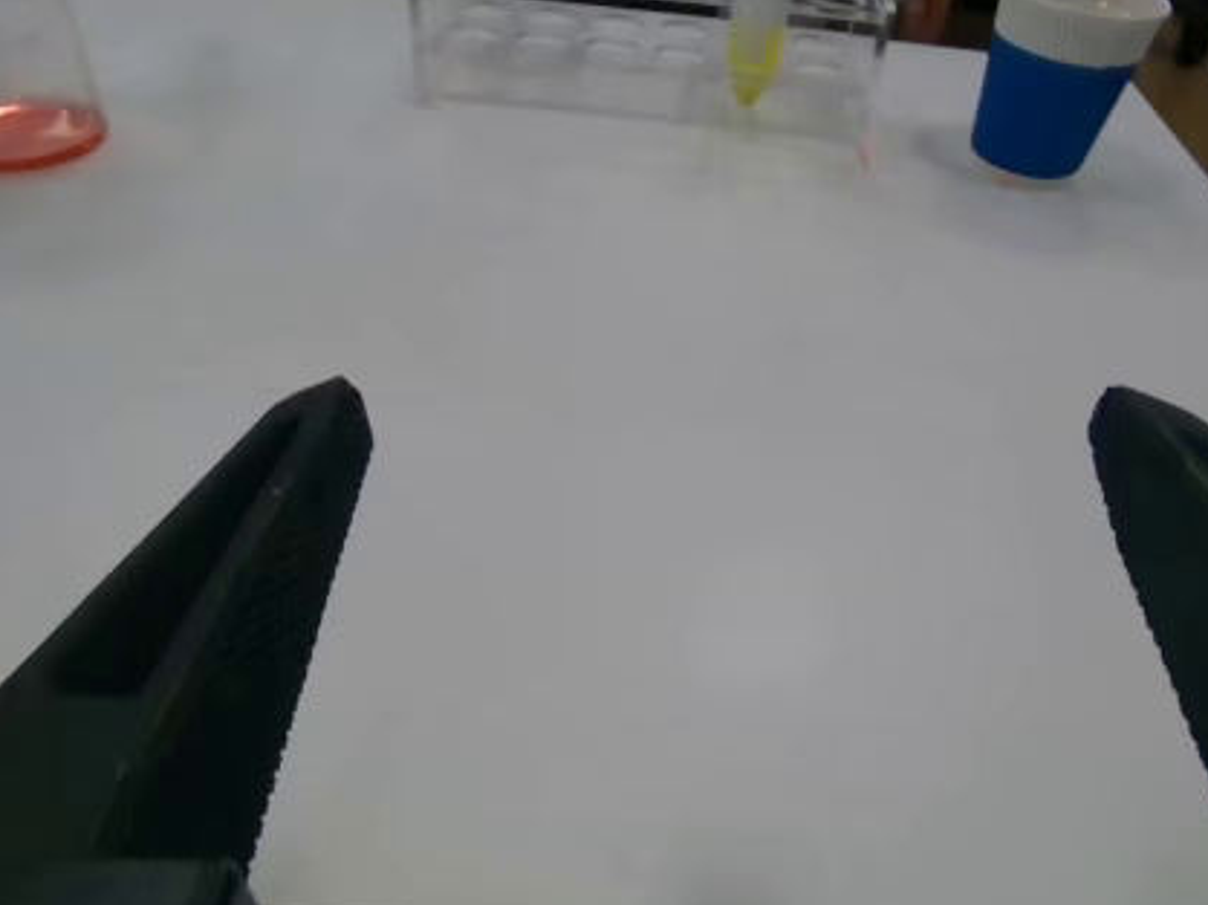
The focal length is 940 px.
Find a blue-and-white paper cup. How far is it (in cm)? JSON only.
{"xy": [1067, 44], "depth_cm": 43.1}
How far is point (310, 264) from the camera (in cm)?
38.3
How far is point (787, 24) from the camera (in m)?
0.483
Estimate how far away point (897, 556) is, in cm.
29.7
